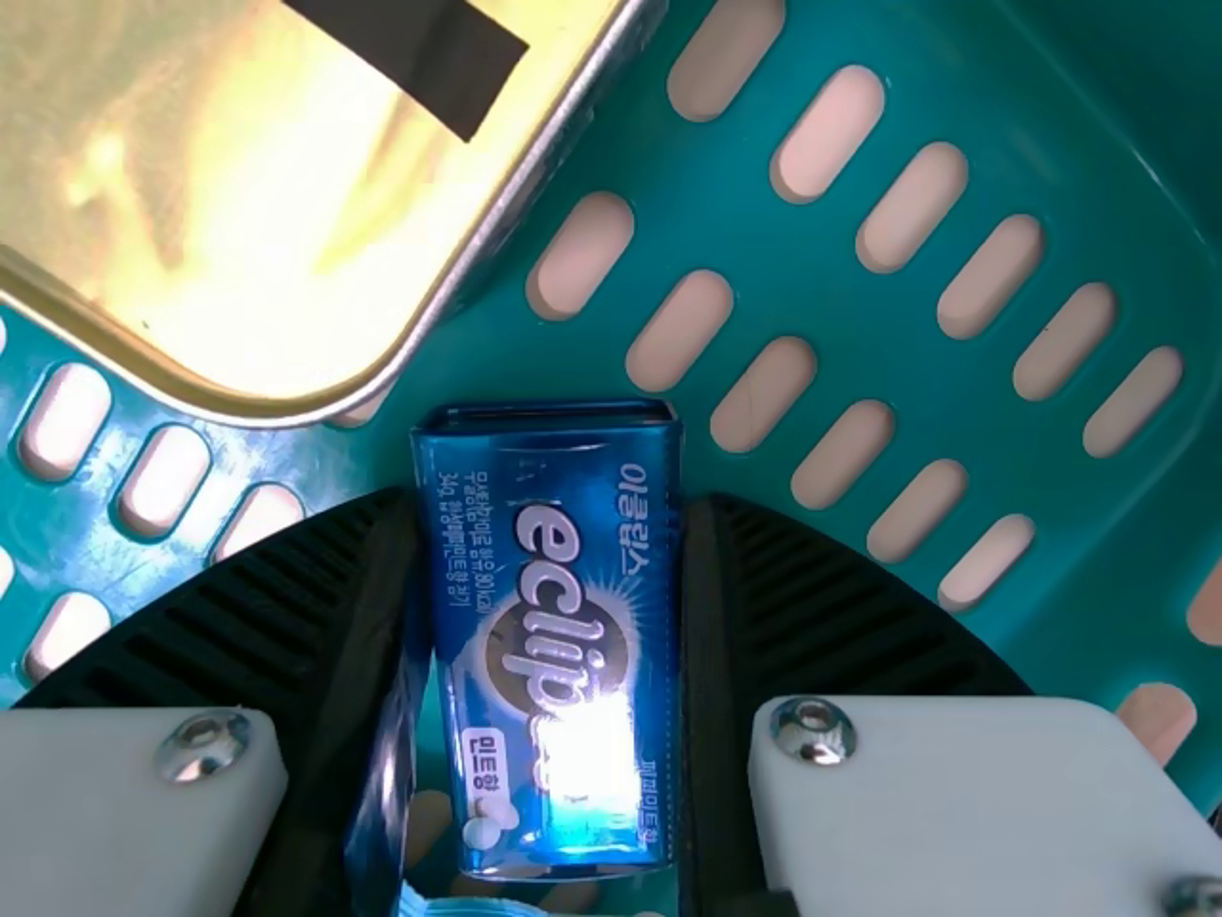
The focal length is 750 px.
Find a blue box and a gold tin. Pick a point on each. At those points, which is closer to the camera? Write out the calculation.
Blue box: pixel (548, 501), depth ≈ 11.0 cm
Gold tin: pixel (239, 218), depth ≈ 6.3 cm
Comparison: 6.3 < 11.0
Closer: gold tin
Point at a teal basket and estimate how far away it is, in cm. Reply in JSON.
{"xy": [1058, 516], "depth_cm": 13.2}
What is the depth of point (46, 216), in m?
0.06
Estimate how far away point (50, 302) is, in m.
0.06
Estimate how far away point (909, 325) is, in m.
0.12
